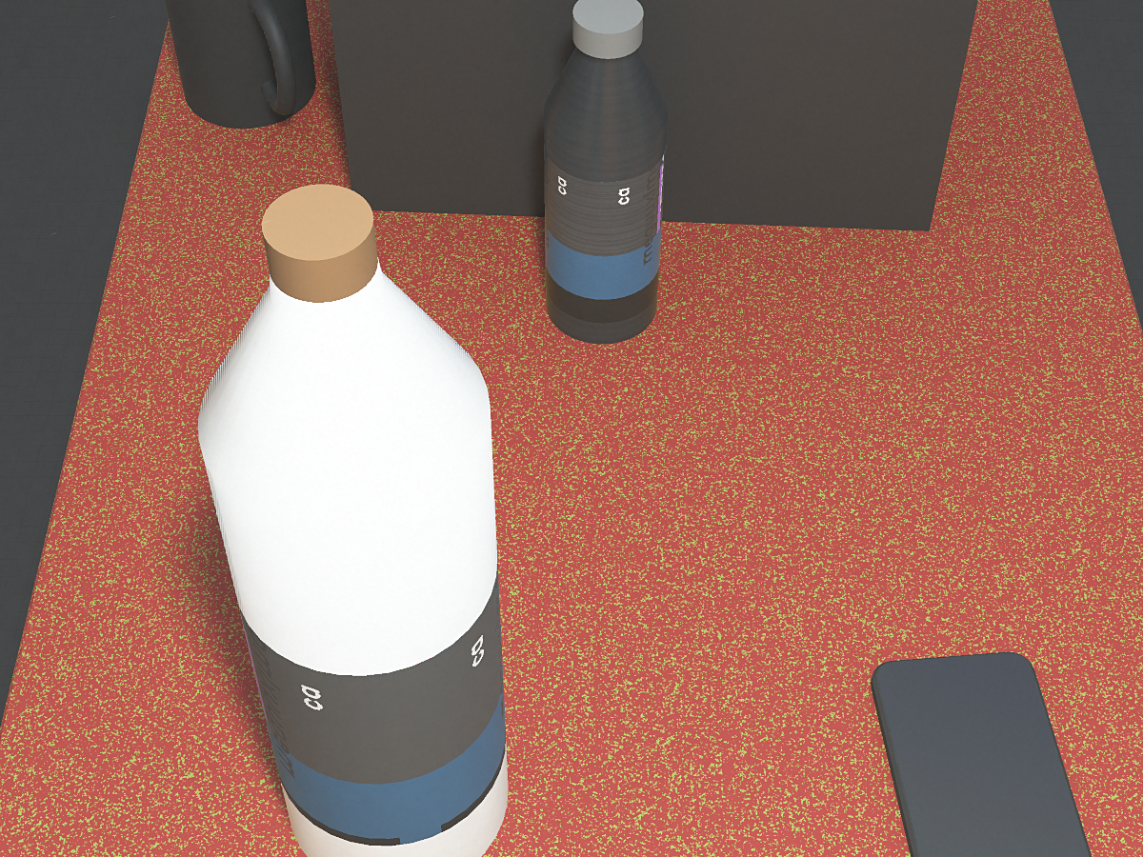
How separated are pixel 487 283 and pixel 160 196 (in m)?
0.19

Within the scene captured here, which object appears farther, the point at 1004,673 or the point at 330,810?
the point at 1004,673

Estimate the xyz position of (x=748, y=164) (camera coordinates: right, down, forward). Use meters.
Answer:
(0.089, -0.133, 0.906)

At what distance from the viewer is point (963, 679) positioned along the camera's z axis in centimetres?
74.8

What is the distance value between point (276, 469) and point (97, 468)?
0.34 meters

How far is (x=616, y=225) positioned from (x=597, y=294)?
1.79 inches

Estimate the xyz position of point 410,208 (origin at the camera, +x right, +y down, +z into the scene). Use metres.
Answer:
(-0.084, -0.115, 0.941)

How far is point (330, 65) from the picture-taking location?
3.352ft

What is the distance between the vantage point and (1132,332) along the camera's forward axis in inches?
34.96

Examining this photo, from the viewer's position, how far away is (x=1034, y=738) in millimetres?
729

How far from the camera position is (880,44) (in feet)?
2.78

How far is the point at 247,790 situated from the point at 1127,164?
1439mm

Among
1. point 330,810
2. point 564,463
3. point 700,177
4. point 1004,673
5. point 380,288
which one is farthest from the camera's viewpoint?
point 700,177

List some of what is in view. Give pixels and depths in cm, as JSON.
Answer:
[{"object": "mug", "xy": [243, 59], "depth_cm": 95.1}]

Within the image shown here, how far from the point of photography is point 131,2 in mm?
2073

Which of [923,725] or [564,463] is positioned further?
[564,463]

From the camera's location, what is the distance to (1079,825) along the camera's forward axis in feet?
2.31

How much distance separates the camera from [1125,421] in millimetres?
850
